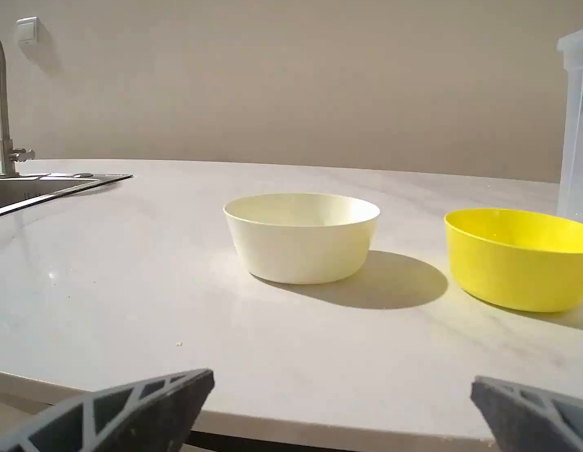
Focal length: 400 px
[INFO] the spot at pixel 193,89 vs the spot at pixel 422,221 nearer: The spot at pixel 422,221.
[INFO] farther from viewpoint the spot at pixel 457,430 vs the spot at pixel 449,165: The spot at pixel 449,165.
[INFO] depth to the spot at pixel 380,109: 113.1 centimetres.
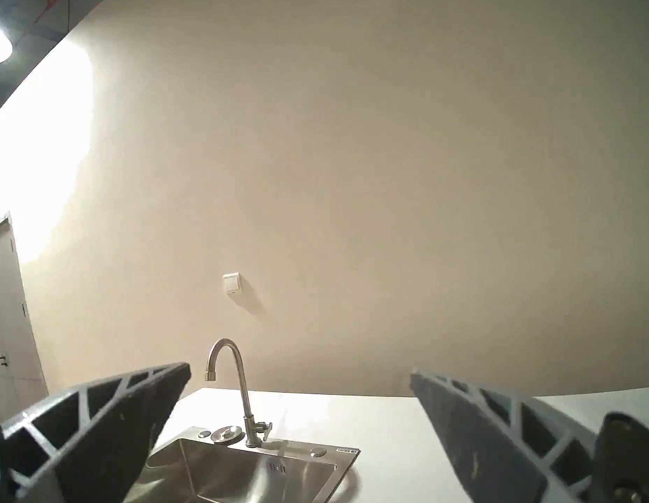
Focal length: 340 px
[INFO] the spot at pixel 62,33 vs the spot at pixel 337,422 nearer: The spot at pixel 337,422.
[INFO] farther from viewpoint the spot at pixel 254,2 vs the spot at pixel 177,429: The spot at pixel 254,2.
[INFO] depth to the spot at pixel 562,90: 92.5 centimetres.
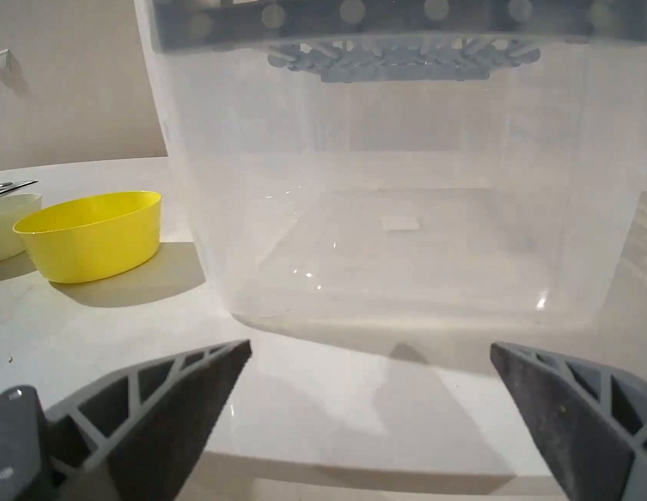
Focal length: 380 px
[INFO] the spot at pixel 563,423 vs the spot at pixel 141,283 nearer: The spot at pixel 563,423.
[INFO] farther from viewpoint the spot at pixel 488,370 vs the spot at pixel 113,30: The spot at pixel 113,30.
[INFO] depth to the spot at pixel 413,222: 17.6 centimetres.
